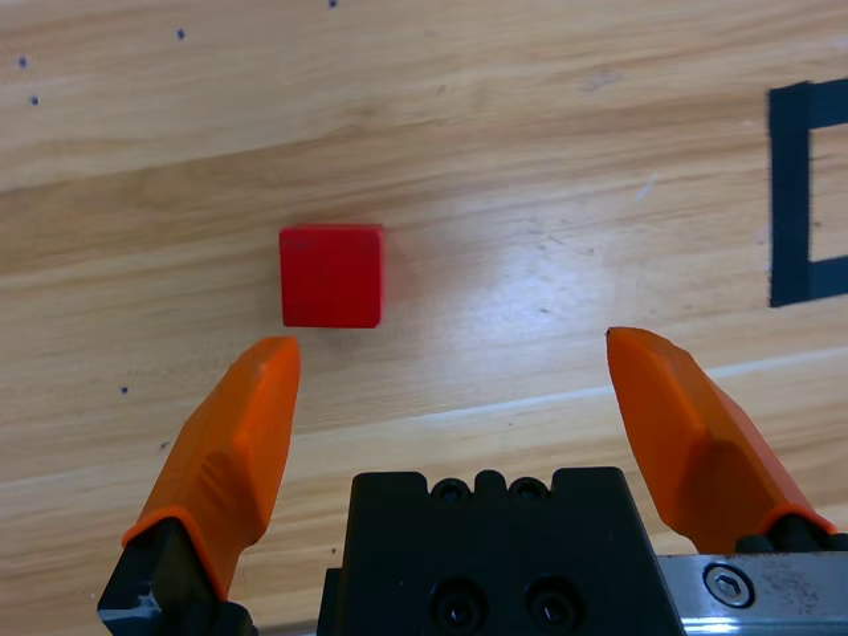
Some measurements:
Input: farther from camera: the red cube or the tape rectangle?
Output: The tape rectangle.
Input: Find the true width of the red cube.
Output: 41 mm.
